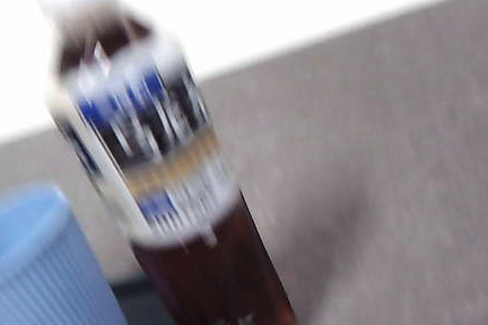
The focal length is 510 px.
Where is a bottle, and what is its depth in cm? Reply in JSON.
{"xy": [125, 104], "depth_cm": 19.5}
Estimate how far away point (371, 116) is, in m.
0.457
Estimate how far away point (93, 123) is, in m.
0.200
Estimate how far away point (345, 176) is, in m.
0.395
